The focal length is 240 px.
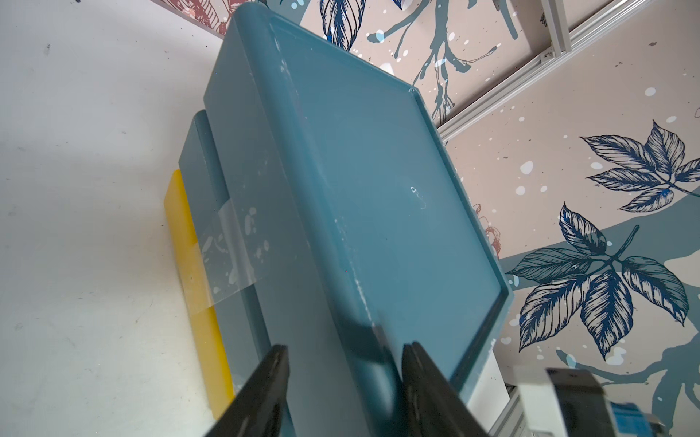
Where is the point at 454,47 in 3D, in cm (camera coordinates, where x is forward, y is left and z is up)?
(63.5, -28.2, 40.4)

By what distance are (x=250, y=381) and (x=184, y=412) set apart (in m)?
0.216

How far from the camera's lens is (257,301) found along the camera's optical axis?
142mm

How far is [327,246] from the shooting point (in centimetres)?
9.9

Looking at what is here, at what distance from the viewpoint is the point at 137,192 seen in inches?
10.07

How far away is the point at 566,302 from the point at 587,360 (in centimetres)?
12.5

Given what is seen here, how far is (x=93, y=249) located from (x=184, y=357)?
0.399ft

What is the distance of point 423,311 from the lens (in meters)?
0.131

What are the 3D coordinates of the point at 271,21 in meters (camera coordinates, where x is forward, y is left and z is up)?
(0.133, 0.040, 0.098)

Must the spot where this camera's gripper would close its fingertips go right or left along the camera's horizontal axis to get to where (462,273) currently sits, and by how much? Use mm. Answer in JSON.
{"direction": "right", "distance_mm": 85}

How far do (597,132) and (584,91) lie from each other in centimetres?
10.7

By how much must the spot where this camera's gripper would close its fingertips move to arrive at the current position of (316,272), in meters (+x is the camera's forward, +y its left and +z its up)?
(0.005, 0.012, 0.028)

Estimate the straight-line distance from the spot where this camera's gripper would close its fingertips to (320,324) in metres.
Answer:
0.014

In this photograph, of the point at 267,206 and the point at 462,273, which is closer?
the point at 267,206

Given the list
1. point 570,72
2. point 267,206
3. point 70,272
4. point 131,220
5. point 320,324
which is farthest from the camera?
point 570,72

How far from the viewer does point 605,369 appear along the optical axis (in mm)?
560

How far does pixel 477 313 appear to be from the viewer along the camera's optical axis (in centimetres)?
17.2

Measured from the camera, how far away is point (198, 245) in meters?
0.204

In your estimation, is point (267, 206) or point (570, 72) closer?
point (267, 206)

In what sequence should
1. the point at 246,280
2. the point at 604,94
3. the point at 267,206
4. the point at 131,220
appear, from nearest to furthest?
the point at 267,206 → the point at 246,280 → the point at 131,220 → the point at 604,94

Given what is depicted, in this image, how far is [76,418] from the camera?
0.582ft

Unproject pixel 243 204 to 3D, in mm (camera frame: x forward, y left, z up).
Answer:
(140, 58, 5)

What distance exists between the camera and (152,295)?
232 millimetres

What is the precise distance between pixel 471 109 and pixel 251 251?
87.9 centimetres

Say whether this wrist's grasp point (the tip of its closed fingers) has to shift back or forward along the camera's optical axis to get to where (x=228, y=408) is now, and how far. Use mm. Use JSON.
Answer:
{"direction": "back", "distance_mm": 31}

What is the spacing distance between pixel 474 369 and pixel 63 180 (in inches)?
14.02
